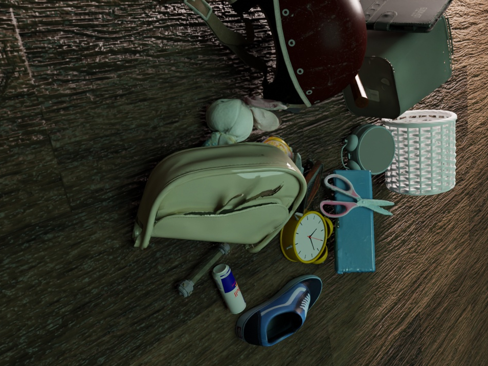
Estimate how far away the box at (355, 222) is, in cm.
108.8
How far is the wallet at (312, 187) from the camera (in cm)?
96.0
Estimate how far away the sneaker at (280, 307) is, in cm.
94.0
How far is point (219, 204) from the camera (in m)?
0.62
